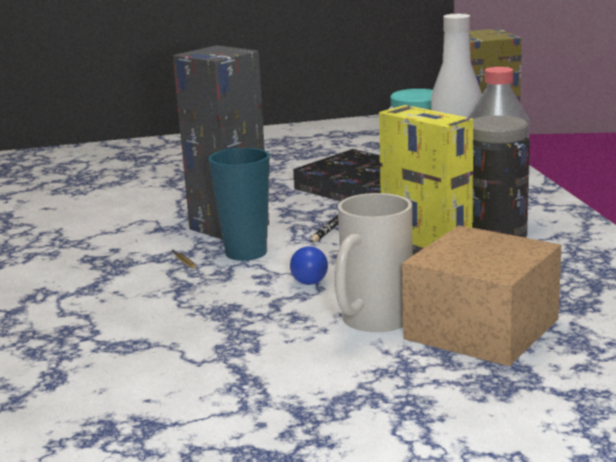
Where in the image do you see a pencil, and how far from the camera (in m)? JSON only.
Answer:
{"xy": [325, 229], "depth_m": 1.190}

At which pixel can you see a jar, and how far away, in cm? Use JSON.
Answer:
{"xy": [500, 174], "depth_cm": 103.8}

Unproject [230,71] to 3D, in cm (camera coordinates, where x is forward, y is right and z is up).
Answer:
(113.6, -8.5, 17.5)

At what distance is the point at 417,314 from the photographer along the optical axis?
36.14 inches

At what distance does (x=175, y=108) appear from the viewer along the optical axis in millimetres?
1637

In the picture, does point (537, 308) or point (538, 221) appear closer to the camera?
point (537, 308)

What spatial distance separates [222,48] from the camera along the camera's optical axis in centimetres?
118.6

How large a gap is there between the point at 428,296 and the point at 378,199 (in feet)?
0.390

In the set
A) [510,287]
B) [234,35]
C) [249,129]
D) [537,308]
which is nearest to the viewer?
[510,287]

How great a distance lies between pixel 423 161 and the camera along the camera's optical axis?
1.006 metres

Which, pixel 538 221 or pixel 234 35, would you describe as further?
pixel 234 35

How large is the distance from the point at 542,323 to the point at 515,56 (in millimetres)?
502

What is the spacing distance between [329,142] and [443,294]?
27.59 inches

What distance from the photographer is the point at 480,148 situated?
1037 mm

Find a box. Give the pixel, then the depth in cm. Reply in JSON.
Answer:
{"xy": [428, 169], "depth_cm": 100.4}

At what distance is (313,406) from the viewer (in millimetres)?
833

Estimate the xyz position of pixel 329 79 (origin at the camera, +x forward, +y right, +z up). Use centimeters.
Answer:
(167.1, 3.5, 24.5)

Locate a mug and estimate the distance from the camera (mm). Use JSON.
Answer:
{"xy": [372, 260], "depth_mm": 928}

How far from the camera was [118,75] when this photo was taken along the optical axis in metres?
1.601

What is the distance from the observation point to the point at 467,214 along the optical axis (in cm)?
102.3

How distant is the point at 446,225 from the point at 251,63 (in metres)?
0.310
